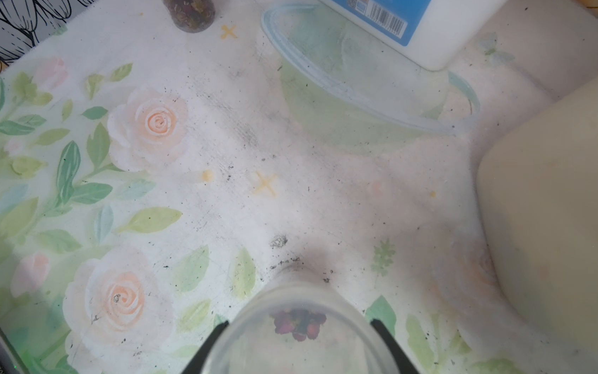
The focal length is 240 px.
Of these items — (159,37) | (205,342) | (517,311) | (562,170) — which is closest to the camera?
(205,342)

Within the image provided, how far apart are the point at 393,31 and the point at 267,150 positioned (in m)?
0.18

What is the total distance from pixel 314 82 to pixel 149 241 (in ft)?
0.78

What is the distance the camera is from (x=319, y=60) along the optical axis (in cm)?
28.4

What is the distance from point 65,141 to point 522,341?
50.5 cm

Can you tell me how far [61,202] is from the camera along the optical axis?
0.24m

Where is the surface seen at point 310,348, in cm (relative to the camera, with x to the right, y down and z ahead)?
(0.4, 5.3, 8.1)

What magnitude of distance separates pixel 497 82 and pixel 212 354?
367mm

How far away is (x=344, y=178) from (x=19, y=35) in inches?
16.51

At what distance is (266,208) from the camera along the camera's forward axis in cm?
24.6

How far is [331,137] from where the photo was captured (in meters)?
0.26

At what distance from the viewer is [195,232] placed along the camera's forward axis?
0.785 feet

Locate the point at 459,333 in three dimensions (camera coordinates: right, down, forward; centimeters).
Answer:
(15.3, 13.1, 22.4)

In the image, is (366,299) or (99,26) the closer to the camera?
(366,299)

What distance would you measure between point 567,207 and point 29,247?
457 millimetres

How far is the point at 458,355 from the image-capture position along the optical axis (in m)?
0.22

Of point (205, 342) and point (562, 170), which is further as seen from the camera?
point (562, 170)

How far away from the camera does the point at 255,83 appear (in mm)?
276

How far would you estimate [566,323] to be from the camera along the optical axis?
6.82 inches

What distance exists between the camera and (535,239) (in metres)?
0.18

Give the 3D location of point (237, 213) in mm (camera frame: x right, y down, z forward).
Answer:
(-64, 26, 244)

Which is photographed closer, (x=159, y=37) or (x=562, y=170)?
(x=562, y=170)

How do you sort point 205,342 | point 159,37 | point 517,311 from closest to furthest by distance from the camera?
point 205,342 < point 517,311 < point 159,37
